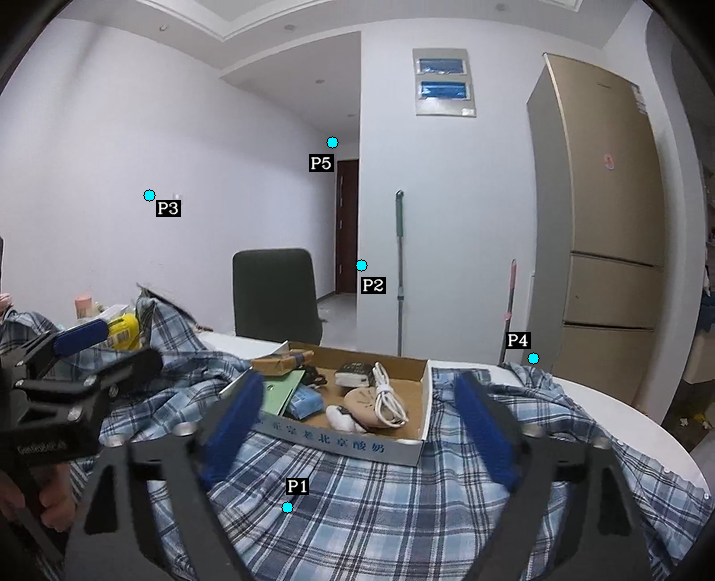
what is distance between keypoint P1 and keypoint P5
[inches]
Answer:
178
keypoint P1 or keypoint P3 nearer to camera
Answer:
keypoint P1
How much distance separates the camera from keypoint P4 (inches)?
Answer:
43
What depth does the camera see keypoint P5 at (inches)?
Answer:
151
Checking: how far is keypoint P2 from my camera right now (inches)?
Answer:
59
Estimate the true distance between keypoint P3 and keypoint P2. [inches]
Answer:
58
